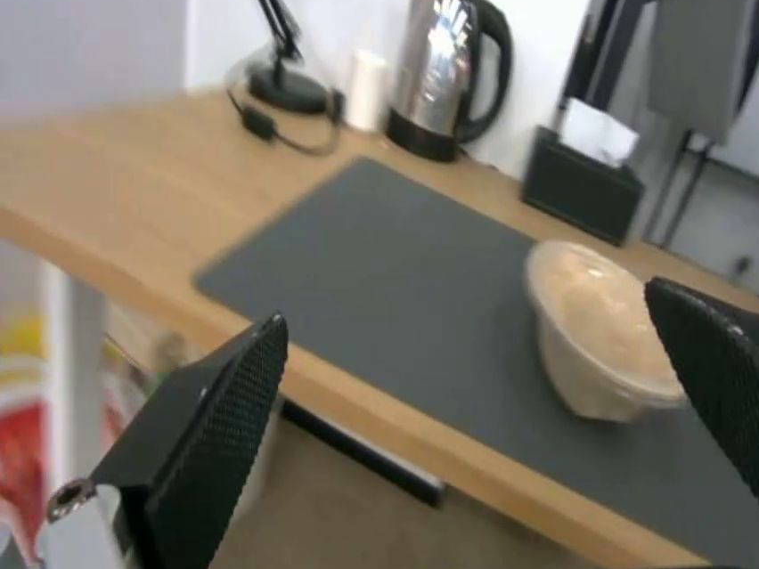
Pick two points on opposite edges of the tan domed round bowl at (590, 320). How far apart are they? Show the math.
Actual size ≈ 16.8 cm
Opposite edges: (561, 240), (628, 421)
Size in pixels = √((628 - 561)² + (421 - 240)²) = 193 px
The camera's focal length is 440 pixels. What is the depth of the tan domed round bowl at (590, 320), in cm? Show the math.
Distance = focal length × actual size / size in pixels = 440 × 16.8 / 193 = 38.3 cm
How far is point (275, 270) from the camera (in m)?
0.362
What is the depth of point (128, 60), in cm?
84.5
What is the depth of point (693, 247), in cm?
267.5
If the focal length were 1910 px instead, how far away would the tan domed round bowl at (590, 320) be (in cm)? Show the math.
Distance = focal length × actual size / size in pixels = 1910 × 16.8 / 193 = 166.3 cm
